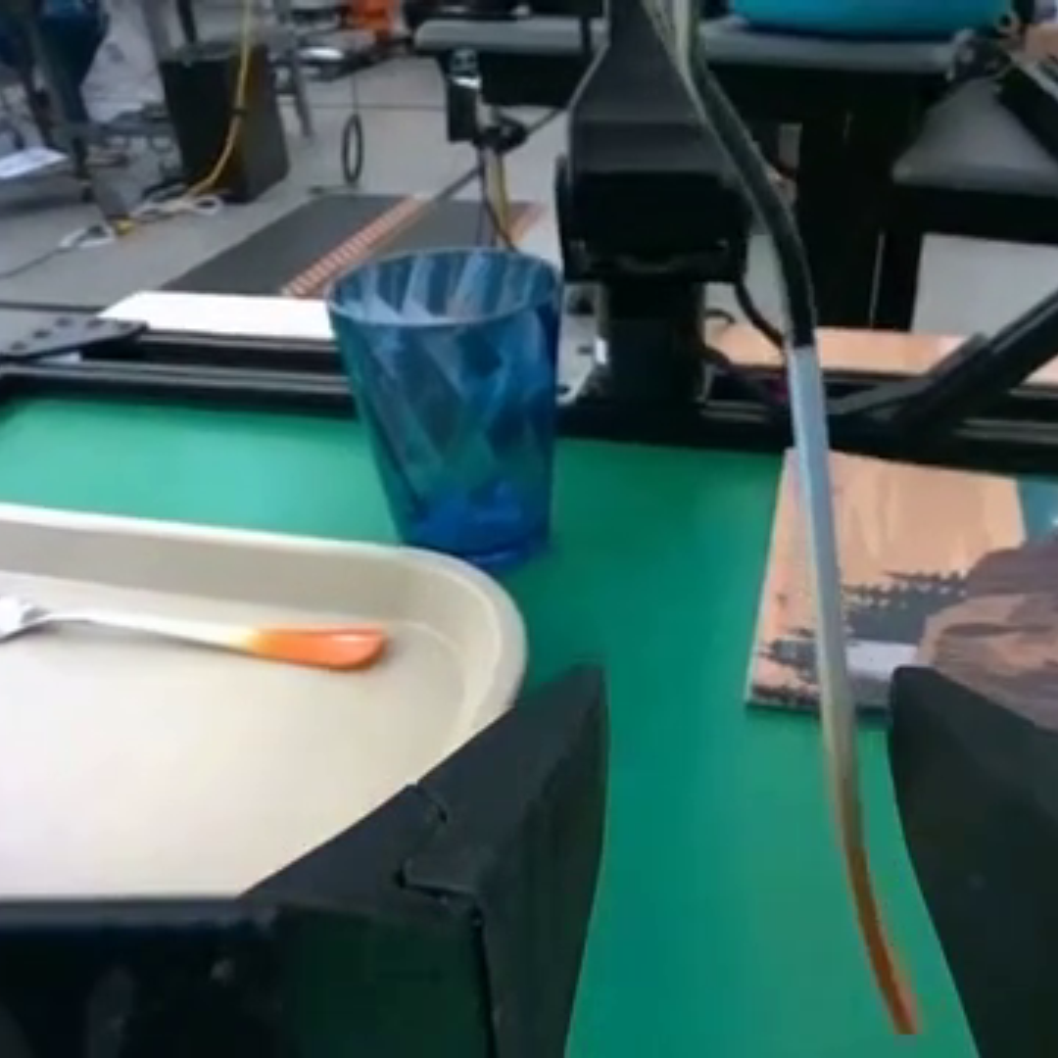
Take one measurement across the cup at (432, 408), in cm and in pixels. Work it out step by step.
Physical size ≈ 7.4 cm
Edge pixels: (360, 408), (553, 408)
Size in the image = 553 − 360 = 193 px
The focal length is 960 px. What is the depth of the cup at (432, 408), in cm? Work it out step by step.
Distance = focal length × physical size ÷ size in the image = 960 × 7.4 ÷ 193 = 36.8 cm
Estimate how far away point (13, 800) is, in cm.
29.4
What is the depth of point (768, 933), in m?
0.260
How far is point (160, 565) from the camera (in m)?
0.379
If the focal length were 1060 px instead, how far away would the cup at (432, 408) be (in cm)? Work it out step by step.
Distance = focal length × physical size ÷ size in the image = 1060 × 7.4 ÷ 193 = 40.6 cm
